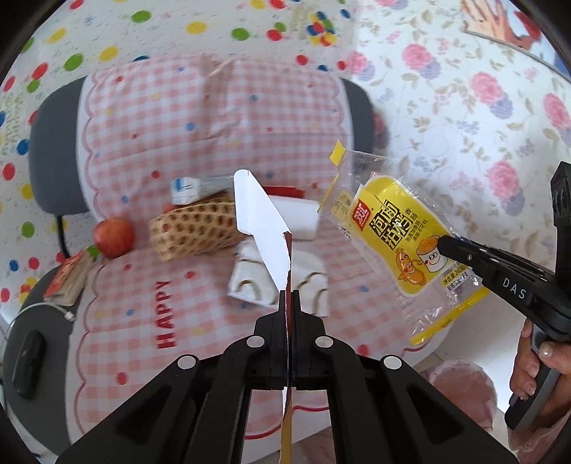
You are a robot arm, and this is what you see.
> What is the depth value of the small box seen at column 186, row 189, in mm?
About 284 mm.
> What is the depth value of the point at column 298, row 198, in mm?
About 381 mm.
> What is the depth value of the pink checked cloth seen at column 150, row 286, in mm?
About 257 mm.
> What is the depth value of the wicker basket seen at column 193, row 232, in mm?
About 269 mm.
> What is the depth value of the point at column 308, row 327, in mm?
About 90 mm.
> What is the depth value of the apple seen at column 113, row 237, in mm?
About 285 mm.
